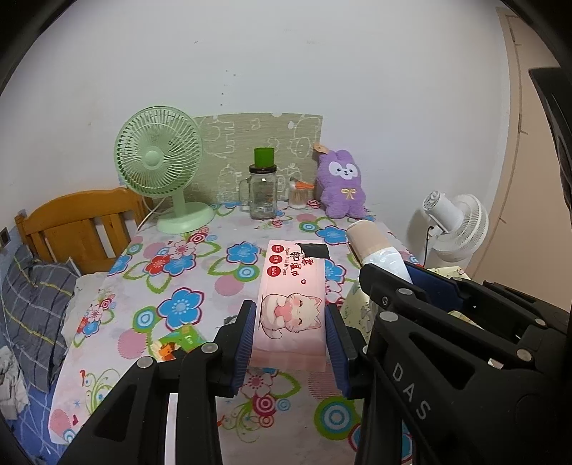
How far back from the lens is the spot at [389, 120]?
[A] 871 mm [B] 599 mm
[B] 599 mm
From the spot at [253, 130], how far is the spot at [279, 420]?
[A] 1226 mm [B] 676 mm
[B] 676 mm
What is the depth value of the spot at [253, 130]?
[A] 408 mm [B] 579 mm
[B] 579 mm
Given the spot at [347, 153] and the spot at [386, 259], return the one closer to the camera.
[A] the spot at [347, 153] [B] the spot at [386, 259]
[B] the spot at [386, 259]
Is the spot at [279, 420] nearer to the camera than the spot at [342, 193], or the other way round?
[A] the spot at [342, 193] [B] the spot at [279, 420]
[B] the spot at [279, 420]
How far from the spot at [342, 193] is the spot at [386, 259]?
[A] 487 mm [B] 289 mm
[A] 487 mm
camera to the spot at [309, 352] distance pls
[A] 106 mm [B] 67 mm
[A] 106 mm
